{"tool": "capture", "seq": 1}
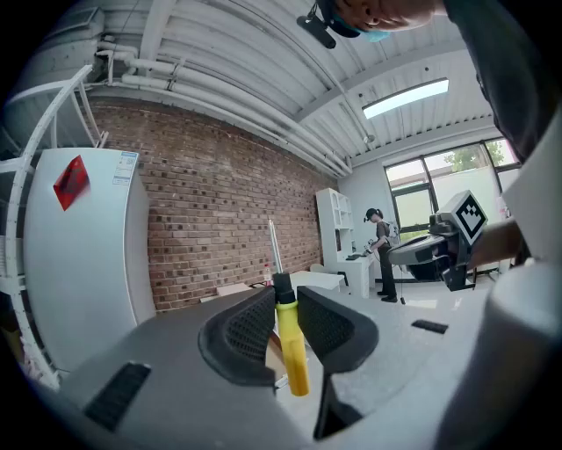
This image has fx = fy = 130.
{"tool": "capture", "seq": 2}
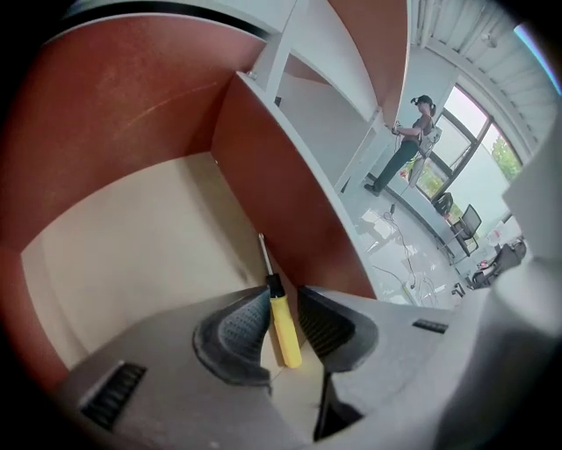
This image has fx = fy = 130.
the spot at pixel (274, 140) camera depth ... 0.08 meters
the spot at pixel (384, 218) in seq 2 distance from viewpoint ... 1.29 meters
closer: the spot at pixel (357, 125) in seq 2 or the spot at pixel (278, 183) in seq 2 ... the spot at pixel (278, 183) in seq 2
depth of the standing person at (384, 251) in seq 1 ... 1.79 meters
